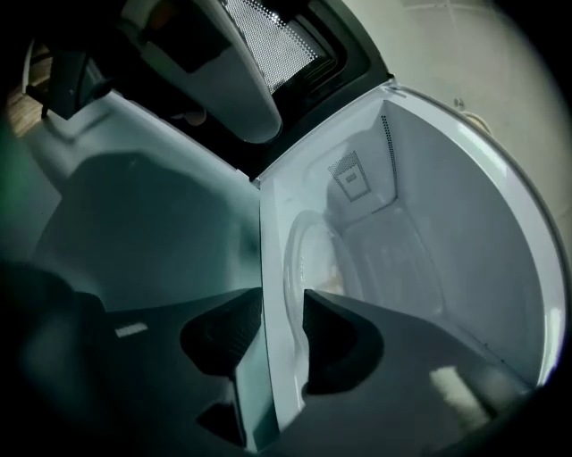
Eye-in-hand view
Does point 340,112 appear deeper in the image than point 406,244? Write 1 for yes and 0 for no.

0

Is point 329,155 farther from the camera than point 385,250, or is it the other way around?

point 385,250

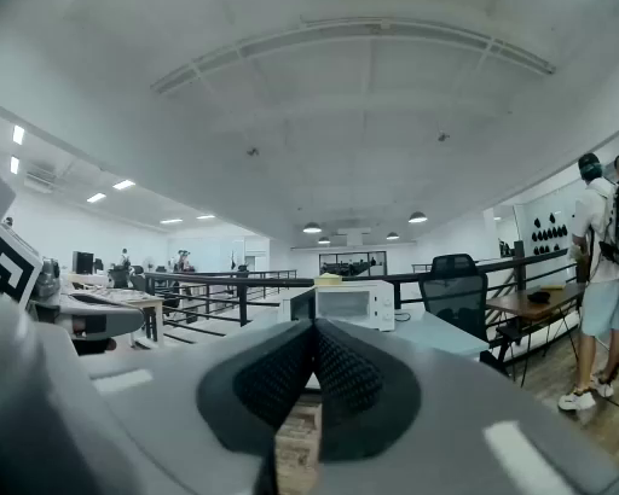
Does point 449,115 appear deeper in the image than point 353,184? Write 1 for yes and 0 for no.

0

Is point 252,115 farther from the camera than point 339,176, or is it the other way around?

point 339,176

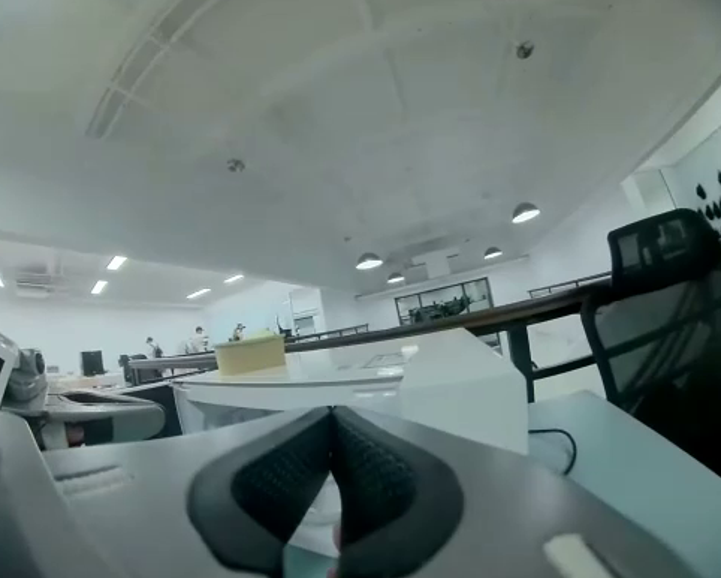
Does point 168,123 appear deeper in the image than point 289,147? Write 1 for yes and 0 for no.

0

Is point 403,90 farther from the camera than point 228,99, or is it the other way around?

point 403,90

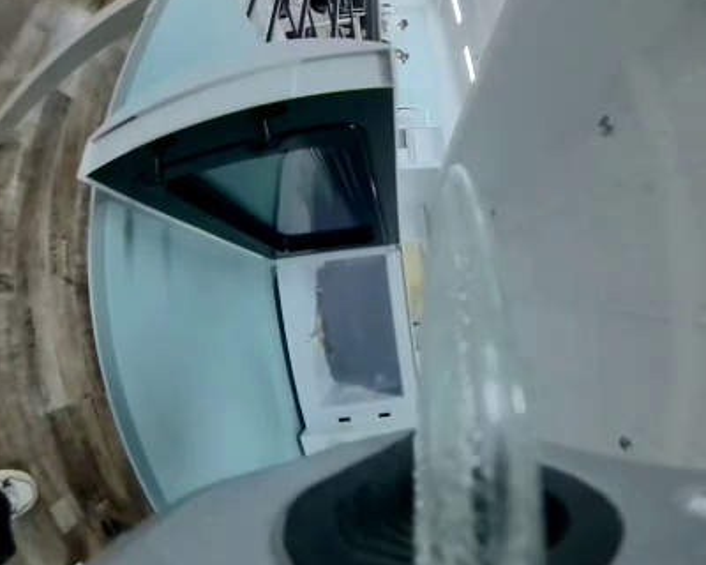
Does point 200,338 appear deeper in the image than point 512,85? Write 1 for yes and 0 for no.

0

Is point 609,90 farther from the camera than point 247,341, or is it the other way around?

point 609,90

